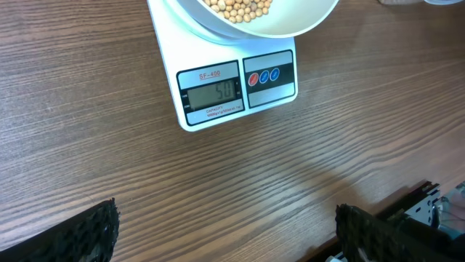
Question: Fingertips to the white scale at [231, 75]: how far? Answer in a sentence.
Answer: Right now, the white scale at [231, 75] is 17.9 centimeters from the gripper tips.

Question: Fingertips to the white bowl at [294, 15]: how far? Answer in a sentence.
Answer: Right now, the white bowl at [294, 15] is 19.0 centimeters from the gripper tips.

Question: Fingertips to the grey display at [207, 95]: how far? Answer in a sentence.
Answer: Right now, the grey display at [207, 95] is 16.4 centimeters from the gripper tips.

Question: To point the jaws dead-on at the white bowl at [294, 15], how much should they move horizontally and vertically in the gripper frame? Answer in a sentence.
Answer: The in-plane displacement from the gripper axis to the white bowl at [294, 15] amounts to 5.6 centimeters right and 7.3 centimeters up.

